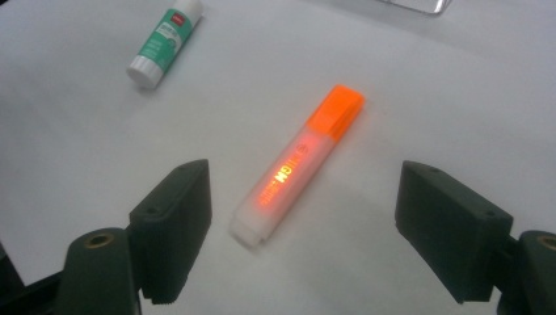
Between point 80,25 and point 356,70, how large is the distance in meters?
0.302

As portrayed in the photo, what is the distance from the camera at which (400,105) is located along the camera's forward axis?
0.643 ft

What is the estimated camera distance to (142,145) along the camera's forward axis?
0.220 metres

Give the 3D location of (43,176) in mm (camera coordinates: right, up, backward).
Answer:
(-185, -15, -223)

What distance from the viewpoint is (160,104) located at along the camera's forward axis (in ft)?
0.776

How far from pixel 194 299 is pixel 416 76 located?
0.207 m

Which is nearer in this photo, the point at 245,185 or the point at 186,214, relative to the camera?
the point at 186,214

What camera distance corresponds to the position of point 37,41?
31.1 cm

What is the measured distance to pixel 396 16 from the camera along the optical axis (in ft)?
0.769

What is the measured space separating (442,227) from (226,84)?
7.87 inches

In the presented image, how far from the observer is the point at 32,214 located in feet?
0.686

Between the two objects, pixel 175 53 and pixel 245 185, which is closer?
pixel 245 185

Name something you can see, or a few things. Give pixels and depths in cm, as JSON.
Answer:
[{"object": "orange highlighter", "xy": [297, 163], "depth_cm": 17.4}]

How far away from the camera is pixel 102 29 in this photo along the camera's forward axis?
0.300 metres

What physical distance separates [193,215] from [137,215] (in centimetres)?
1.8

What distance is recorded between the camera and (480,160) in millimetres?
169

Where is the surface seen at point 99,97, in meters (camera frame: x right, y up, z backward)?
(-0.160, 0.053, -0.253)

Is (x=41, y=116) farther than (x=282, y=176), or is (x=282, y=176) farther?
(x=41, y=116)
